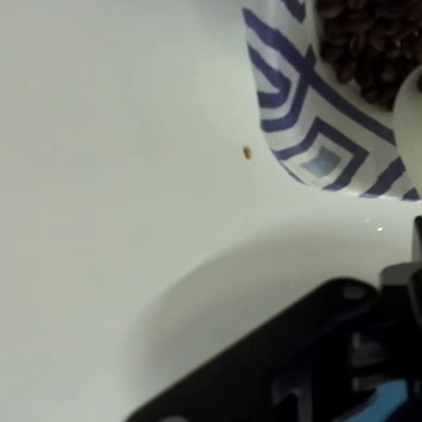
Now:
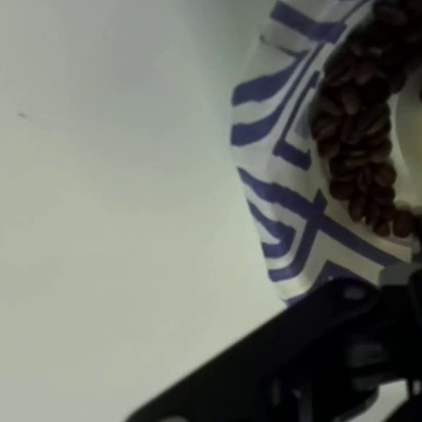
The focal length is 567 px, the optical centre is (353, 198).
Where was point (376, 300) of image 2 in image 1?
on the gripper
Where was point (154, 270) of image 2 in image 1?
out of view
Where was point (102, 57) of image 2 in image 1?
out of view
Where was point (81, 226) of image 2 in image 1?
out of view
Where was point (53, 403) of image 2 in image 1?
out of view
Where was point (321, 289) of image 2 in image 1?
on the gripper
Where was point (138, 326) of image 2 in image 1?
out of view
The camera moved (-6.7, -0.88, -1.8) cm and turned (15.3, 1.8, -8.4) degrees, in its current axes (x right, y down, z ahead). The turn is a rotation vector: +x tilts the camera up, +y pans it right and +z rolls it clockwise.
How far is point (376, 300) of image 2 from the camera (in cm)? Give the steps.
Same point in image 1: it moves with the camera, so can't triangulate
Depth by eye ≈ 11.9 cm
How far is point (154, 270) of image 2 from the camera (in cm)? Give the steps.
Same point in image 1: out of view, so can't triangulate
Depth by eye ≈ 20.2 cm
